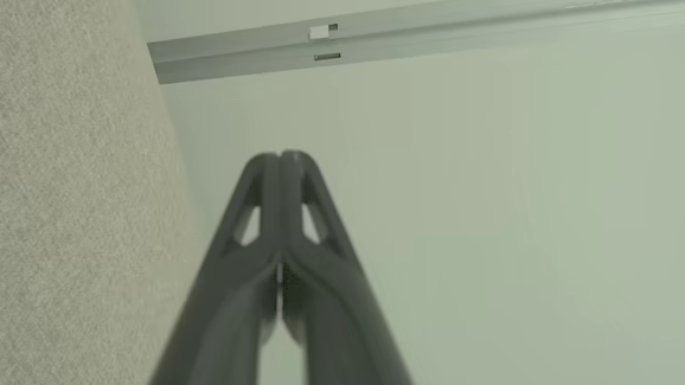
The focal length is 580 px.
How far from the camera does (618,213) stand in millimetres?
910

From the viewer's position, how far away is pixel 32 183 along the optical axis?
0.238m

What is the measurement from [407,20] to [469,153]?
22.6cm

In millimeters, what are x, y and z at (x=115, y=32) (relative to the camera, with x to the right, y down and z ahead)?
(-143, -103, 345)

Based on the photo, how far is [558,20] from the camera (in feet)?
2.375

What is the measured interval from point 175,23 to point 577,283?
0.745 metres

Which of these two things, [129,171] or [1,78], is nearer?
[1,78]

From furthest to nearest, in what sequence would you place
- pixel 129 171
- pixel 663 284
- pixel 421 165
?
pixel 663 284 > pixel 421 165 > pixel 129 171

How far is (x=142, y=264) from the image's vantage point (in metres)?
0.355

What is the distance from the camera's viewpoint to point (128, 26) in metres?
0.374

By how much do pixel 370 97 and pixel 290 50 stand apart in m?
0.129

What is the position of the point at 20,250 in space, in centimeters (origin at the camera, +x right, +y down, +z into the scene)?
(-13.3, 2.5, 22.8)

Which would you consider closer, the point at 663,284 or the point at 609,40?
the point at 609,40

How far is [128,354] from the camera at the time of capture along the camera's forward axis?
325 millimetres

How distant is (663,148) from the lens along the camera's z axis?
84.1cm

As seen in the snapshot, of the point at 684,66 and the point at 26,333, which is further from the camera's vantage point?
the point at 684,66

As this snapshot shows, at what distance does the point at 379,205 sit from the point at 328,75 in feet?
0.774

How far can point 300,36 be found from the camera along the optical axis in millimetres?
728

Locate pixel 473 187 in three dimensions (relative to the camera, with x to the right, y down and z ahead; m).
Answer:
(0.193, -0.011, 0.882)

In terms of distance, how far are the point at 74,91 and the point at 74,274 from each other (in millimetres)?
93

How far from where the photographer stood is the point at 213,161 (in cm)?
85.3

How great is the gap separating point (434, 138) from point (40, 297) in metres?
0.657

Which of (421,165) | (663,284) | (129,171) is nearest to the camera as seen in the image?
(129,171)
